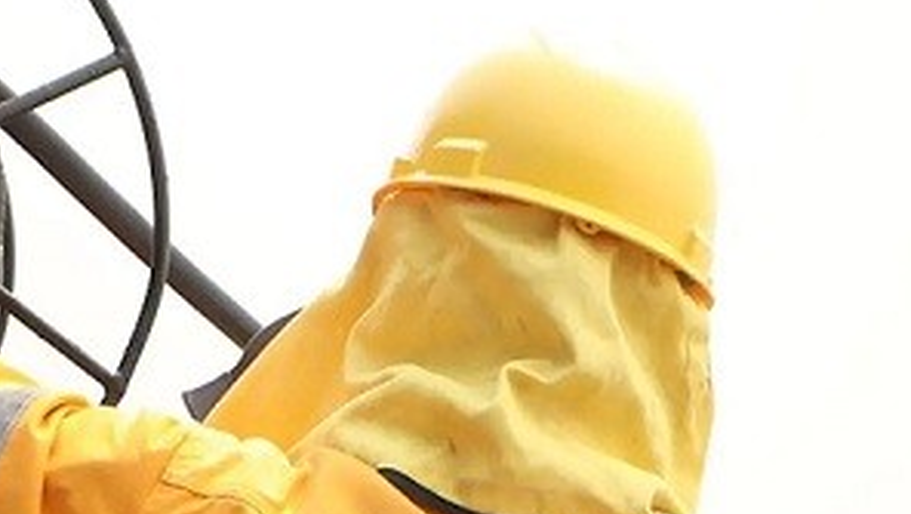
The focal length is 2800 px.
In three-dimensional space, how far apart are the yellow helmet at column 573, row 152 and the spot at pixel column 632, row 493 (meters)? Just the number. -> 0.31
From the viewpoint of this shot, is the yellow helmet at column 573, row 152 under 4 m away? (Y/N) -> Y
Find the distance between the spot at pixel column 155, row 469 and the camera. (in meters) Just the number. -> 2.38
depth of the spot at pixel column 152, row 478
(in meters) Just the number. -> 2.38
